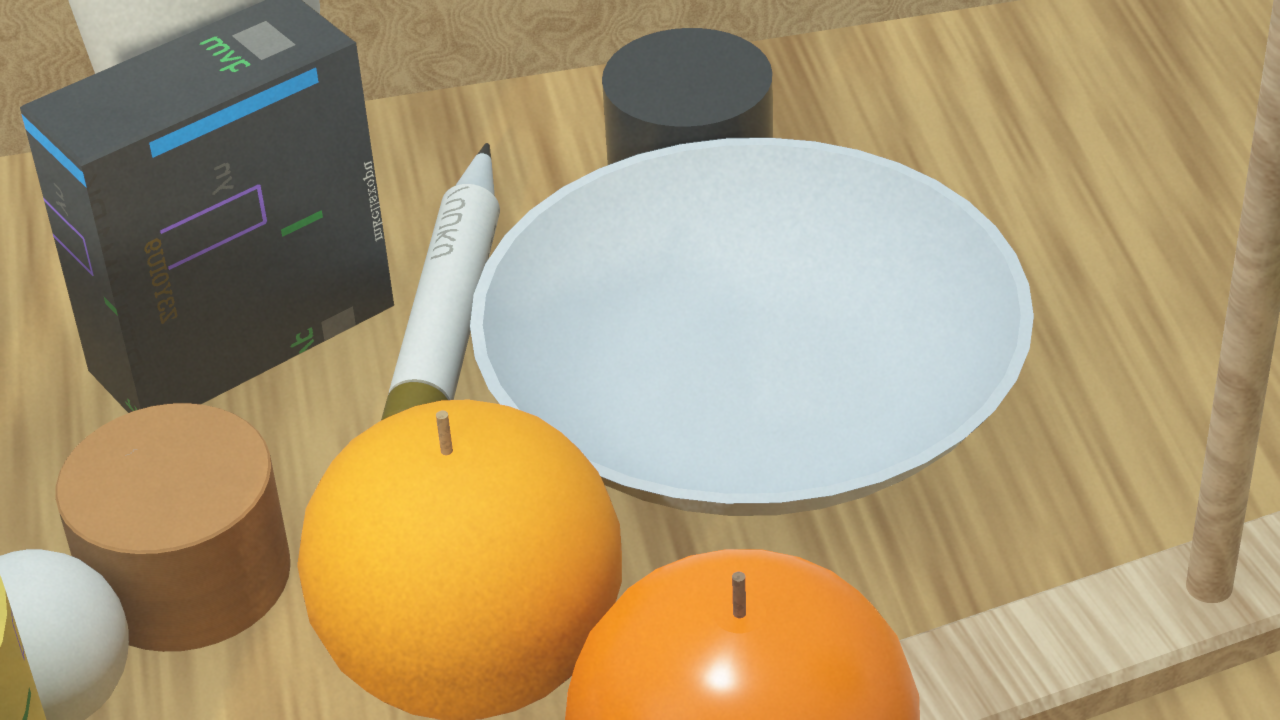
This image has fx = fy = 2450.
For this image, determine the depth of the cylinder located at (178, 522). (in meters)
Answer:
0.534
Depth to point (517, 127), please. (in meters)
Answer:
0.693
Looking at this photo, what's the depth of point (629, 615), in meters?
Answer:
0.473
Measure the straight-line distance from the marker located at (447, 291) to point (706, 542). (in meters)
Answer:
0.099
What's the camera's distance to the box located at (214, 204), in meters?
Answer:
0.580
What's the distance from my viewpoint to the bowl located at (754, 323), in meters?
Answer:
0.619
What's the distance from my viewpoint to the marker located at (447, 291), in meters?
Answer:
0.616
